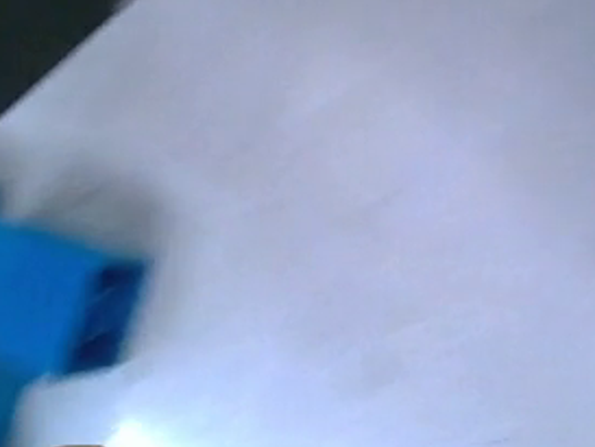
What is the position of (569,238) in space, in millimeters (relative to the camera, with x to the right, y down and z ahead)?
(69, 4, 211)

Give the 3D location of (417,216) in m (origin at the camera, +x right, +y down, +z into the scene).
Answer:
(0.032, -0.002, 0.224)

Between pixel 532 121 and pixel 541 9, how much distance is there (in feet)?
0.10

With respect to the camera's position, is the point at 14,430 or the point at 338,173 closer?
the point at 338,173

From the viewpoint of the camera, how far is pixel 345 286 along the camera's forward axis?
228 millimetres

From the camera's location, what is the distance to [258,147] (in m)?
0.24

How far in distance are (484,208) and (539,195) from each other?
0.047ft

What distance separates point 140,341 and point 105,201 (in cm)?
4.1

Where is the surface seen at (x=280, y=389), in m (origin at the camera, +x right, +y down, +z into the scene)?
(-0.004, 0.044, 0.232)

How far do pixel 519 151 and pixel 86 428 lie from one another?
0.14 meters

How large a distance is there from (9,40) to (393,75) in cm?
12.1

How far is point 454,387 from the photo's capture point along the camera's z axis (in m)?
0.22

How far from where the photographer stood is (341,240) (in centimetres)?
22.9

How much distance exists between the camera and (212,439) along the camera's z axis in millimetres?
237

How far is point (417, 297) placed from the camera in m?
0.22

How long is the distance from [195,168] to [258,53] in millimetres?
37

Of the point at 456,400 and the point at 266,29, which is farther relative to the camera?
the point at 266,29

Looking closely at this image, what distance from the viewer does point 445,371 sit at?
21.9cm

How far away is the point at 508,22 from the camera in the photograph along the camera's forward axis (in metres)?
0.22

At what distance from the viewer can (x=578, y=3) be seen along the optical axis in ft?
0.70

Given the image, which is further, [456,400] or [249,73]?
[249,73]
